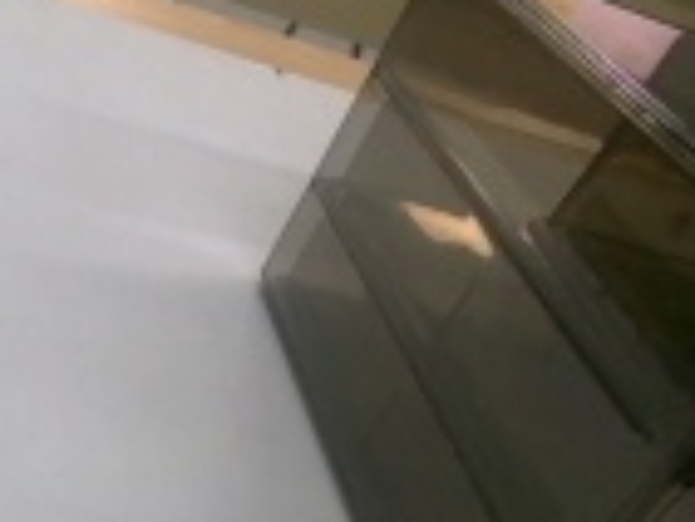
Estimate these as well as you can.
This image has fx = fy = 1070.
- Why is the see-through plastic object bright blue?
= It isn't blue; it's a smoky grey-brown.
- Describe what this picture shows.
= A tilted, close-up view of a see-through, dark-tinted plastic object with ledges or compartments, next to a plain pale surface.
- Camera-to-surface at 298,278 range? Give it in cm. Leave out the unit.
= 28.0
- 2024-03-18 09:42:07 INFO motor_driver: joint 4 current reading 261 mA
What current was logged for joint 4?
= 261 mA
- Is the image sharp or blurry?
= Blurry, with little fine detail.
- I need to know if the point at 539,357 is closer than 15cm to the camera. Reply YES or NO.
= NO
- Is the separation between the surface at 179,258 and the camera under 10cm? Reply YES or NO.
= NO
